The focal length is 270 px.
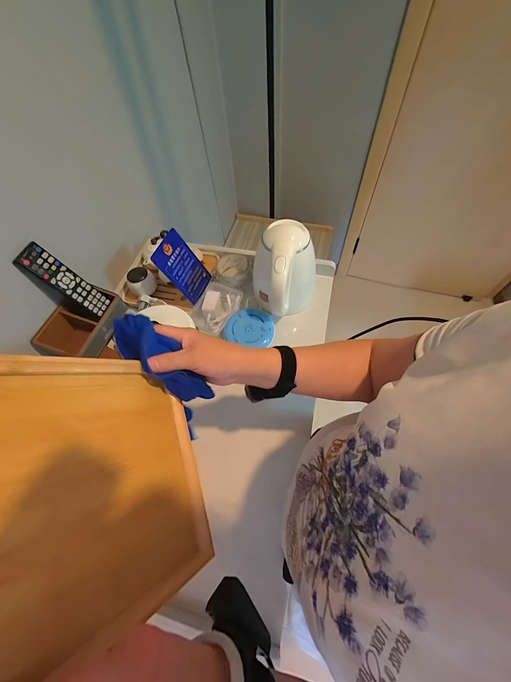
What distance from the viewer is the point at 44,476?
209 millimetres

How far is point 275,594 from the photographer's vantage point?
0.40 m

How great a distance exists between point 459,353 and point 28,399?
14.16 inches

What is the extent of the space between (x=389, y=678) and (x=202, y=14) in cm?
144.3

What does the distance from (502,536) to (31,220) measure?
3.315 ft

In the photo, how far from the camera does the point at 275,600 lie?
39.5cm

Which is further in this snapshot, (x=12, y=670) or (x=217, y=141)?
(x=217, y=141)

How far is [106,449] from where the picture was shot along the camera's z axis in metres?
0.25

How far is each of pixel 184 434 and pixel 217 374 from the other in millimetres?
83

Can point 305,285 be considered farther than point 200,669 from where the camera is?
Yes

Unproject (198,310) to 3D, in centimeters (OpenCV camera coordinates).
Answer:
(-13.5, -7.1, 64.2)

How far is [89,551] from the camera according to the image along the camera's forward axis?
21.5 centimetres

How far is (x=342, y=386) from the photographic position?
0.37 m

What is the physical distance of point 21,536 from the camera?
186mm

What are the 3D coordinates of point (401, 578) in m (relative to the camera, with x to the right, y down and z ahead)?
(0.087, 0.142, 0.162)

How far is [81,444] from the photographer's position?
0.24 meters

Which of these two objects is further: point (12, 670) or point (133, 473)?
point (133, 473)

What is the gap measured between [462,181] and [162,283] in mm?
1105

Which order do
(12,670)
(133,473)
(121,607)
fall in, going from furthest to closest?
(133,473) → (121,607) → (12,670)

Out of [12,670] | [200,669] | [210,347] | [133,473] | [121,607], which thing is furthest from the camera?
[210,347]

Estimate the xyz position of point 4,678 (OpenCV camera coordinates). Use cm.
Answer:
(-14.3, 19.2, 15.5)

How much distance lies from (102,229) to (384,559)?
93.0 centimetres

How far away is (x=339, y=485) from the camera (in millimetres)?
255
